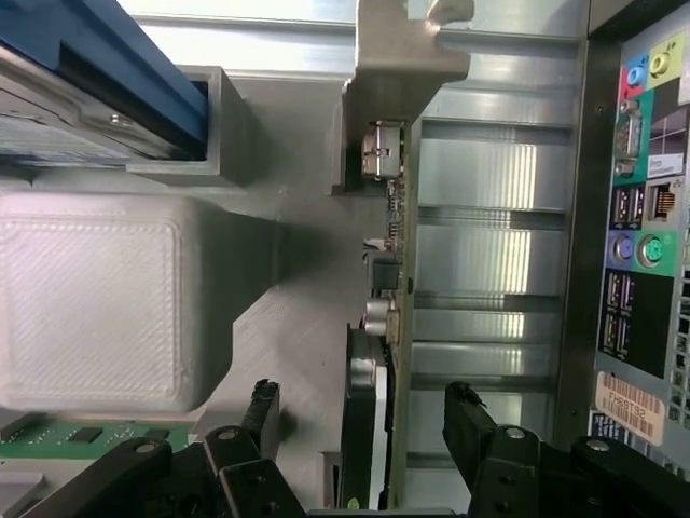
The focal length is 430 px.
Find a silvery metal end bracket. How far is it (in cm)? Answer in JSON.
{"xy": [403, 65], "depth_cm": 7.0}
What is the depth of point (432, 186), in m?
0.197
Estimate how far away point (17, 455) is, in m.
0.167
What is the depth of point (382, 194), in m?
0.189
